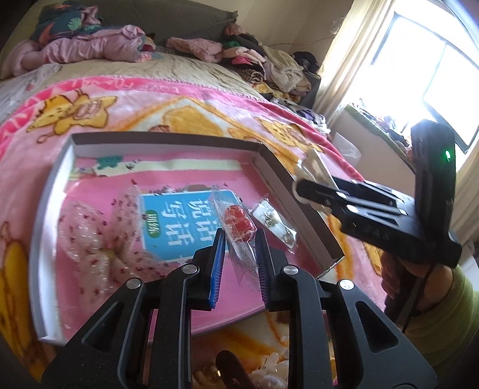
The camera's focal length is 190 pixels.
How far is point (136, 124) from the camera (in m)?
0.273
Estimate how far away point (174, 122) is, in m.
0.326
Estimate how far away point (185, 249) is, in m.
0.161
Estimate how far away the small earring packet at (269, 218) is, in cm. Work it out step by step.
Real size ≈ 7.0 cm
Edges: (256, 204), (294, 246)
Size in pixels = sqrt((294 - 256)^2 + (246 - 204)^2) = 57 px
Depth = focal length * real size / size in pixels = 190 * 7.0 / 57 = 23.3 cm
